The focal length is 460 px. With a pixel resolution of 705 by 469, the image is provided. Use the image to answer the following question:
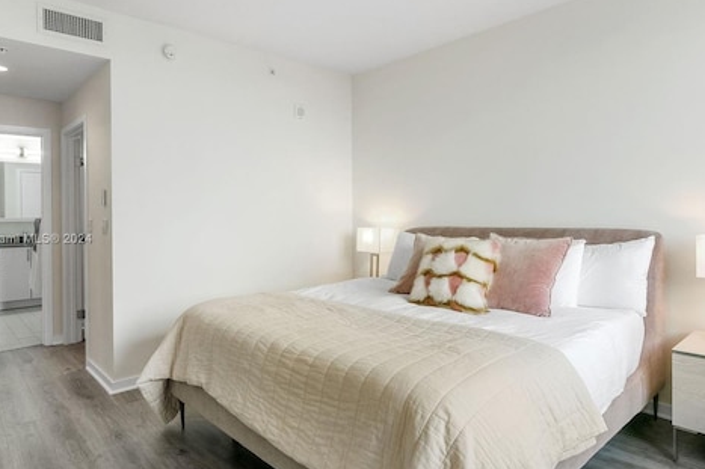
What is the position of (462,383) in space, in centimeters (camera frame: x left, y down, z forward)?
(-34, 46, 139)

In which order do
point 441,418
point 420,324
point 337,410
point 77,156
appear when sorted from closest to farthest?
point 441,418 < point 337,410 < point 420,324 < point 77,156

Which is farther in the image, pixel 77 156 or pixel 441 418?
pixel 77 156

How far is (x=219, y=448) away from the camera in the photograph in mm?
2502

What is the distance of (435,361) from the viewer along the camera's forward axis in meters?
1.56

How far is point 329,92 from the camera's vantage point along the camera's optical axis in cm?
462

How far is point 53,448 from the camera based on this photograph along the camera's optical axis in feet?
8.44

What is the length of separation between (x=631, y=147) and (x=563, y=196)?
52 cm

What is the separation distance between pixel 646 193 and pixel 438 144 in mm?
1715

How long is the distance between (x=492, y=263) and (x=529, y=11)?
190 cm

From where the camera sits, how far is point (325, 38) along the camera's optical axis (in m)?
3.80

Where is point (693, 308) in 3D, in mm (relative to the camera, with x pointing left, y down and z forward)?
(-2001, 433, 2554)

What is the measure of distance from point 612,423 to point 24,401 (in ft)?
11.9

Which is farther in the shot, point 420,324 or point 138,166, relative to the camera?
point 138,166

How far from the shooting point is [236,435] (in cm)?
216

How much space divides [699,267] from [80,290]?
5.06 meters

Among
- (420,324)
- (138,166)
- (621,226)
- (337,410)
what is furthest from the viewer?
(138,166)

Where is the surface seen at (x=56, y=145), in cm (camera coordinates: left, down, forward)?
(282, -85, 461)

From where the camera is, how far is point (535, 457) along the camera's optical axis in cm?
140

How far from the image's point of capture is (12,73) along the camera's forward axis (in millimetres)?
3704

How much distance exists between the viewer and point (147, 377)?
253 cm

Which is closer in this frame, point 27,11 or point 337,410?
point 337,410

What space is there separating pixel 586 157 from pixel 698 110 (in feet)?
2.18
